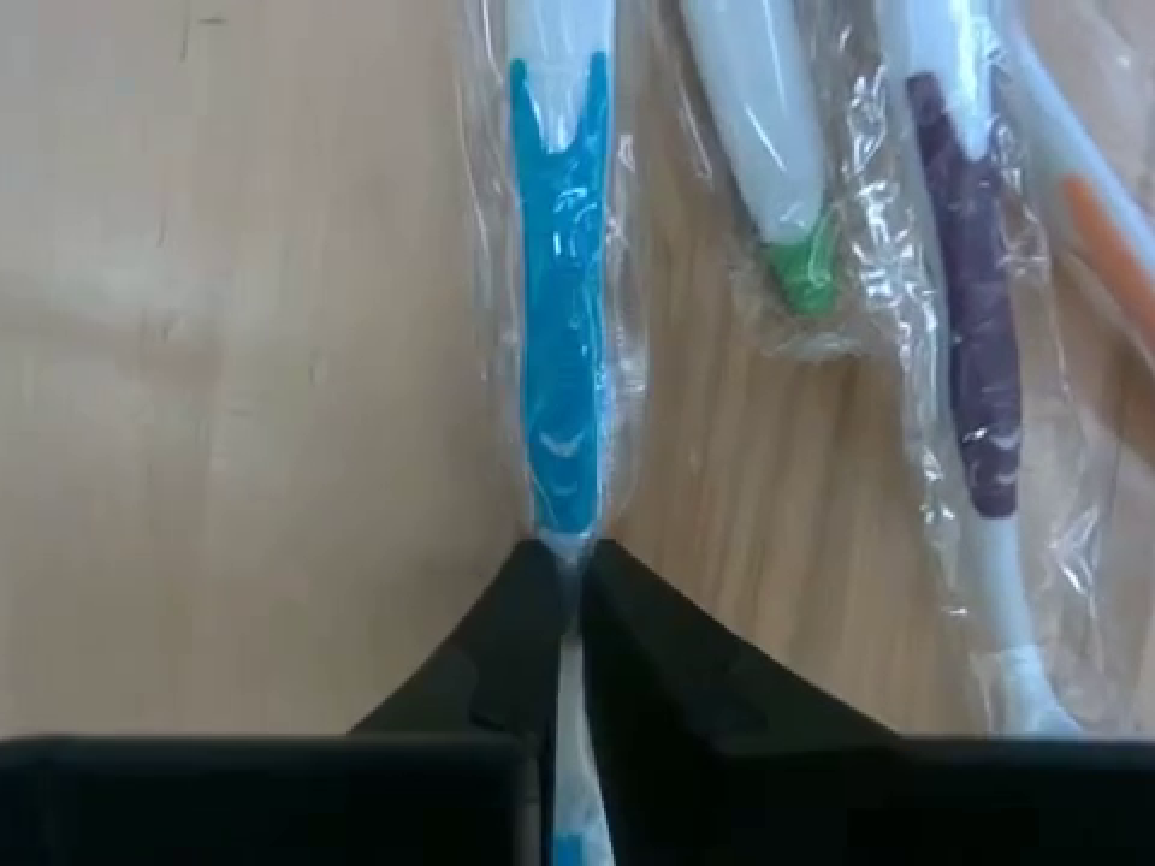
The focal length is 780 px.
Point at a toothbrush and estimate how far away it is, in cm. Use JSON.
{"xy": [759, 147], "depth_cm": 10.3}
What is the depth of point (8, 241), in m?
0.097
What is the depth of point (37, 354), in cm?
9.8
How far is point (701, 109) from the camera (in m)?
0.109
